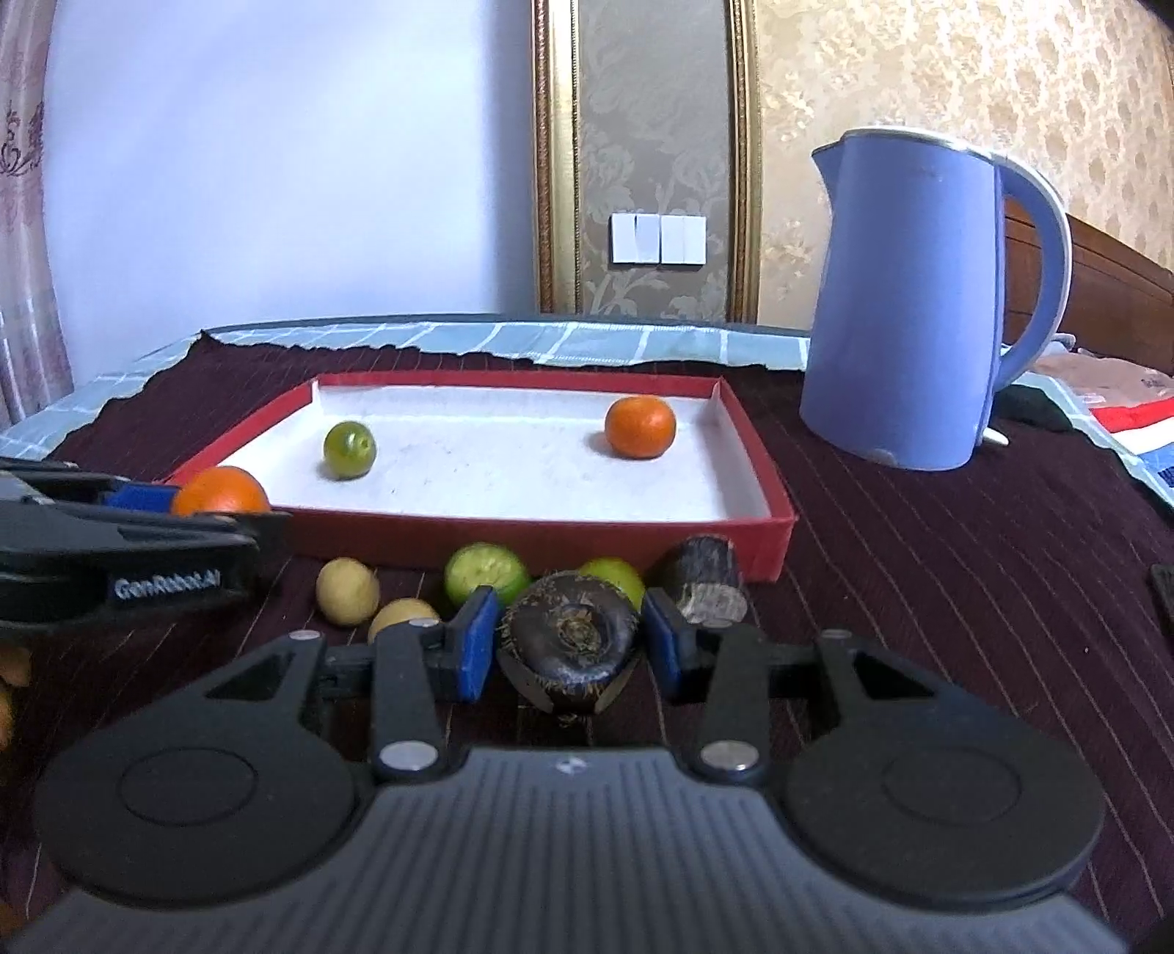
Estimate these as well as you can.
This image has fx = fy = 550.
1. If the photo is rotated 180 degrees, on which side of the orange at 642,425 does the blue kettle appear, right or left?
left
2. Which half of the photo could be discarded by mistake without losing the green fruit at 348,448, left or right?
right
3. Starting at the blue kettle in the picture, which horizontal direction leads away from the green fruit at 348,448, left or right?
right
